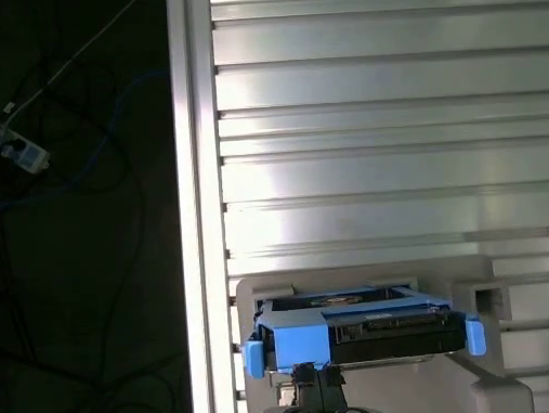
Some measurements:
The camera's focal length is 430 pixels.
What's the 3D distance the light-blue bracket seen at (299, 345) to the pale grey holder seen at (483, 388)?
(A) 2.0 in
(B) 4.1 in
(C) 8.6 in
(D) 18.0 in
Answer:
B
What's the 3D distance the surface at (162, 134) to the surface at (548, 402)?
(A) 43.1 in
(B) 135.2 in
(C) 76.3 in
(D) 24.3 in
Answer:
A
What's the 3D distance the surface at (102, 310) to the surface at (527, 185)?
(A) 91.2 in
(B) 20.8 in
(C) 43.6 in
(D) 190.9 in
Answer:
C
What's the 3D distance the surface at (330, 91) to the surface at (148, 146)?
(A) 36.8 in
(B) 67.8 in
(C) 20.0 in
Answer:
A
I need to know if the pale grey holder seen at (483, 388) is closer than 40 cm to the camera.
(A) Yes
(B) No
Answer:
A
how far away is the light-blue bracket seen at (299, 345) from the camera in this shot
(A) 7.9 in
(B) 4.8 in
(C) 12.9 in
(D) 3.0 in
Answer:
A
